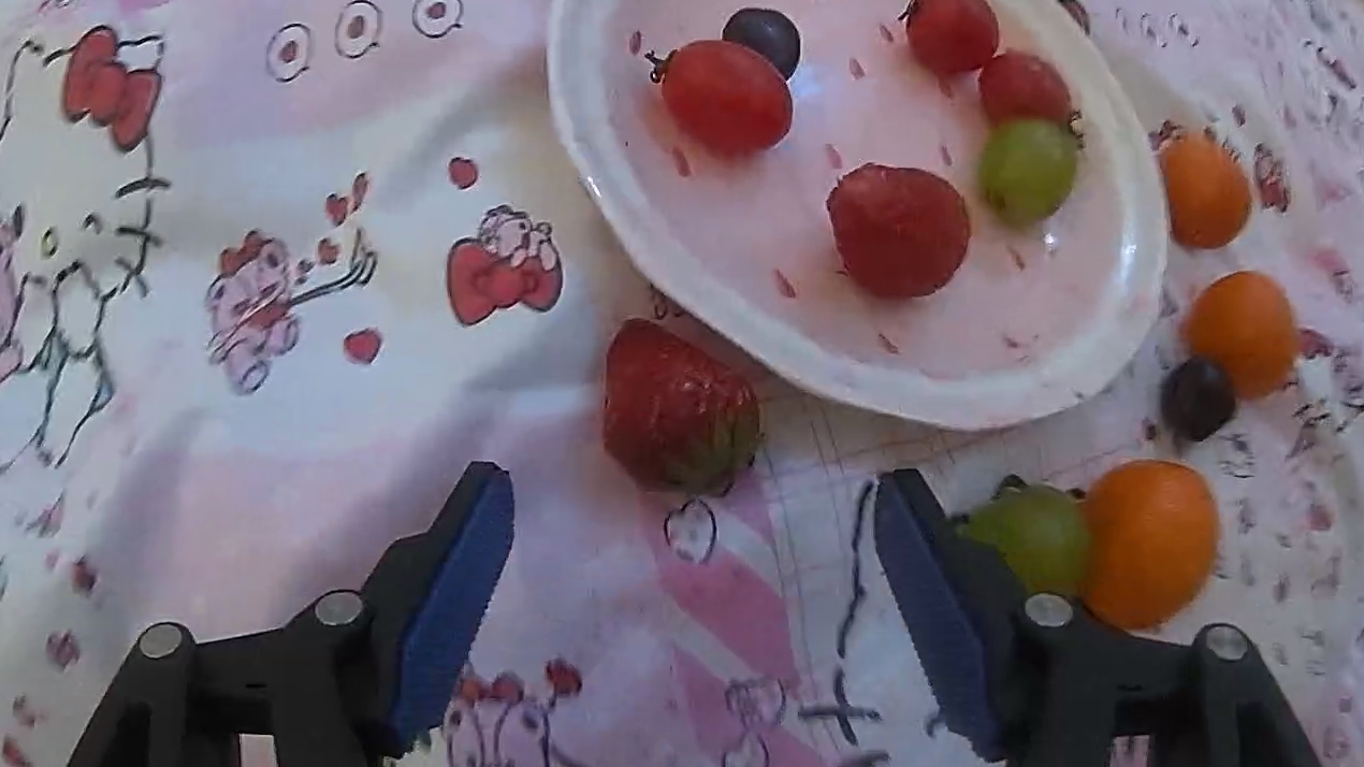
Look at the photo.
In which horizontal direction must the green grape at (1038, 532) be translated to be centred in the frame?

left

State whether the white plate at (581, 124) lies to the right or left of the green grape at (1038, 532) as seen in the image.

left

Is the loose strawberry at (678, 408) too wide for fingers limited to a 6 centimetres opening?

nope

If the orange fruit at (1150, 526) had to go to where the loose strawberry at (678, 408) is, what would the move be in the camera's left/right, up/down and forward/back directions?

left: 11 centimetres / up: 3 centimetres / forward: 0 centimetres

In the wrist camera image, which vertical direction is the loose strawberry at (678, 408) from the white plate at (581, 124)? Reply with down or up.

down

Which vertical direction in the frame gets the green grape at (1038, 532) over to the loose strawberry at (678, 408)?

up

